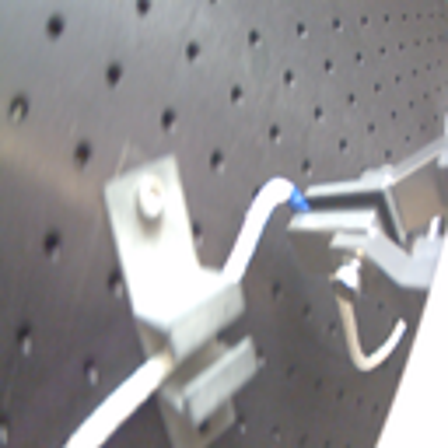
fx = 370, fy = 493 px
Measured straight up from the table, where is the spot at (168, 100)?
0 millimeters

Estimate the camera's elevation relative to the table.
122 millimeters

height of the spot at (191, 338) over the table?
31 millimeters

